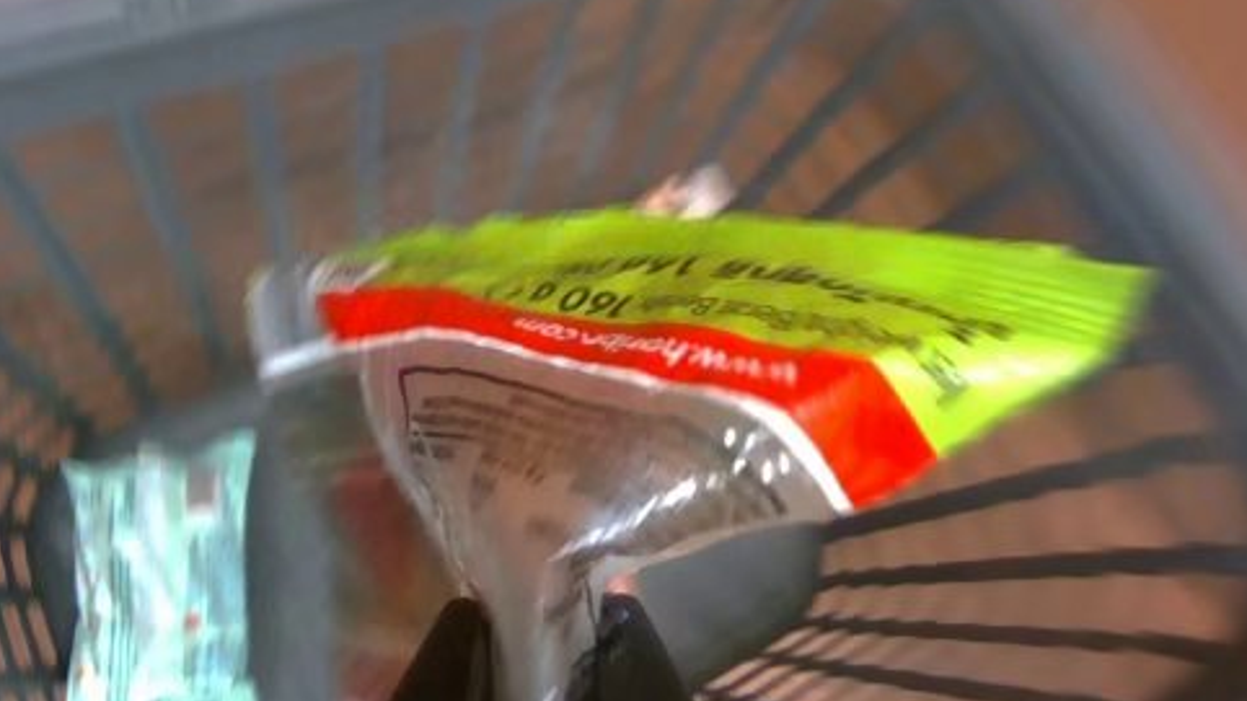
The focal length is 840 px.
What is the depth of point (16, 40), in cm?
20.1
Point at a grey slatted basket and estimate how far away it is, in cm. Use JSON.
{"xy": [14, 164], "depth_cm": 23.1}
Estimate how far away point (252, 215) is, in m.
0.300
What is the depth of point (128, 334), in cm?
33.6
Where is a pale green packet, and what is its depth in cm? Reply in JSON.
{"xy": [156, 663], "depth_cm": 34.6}
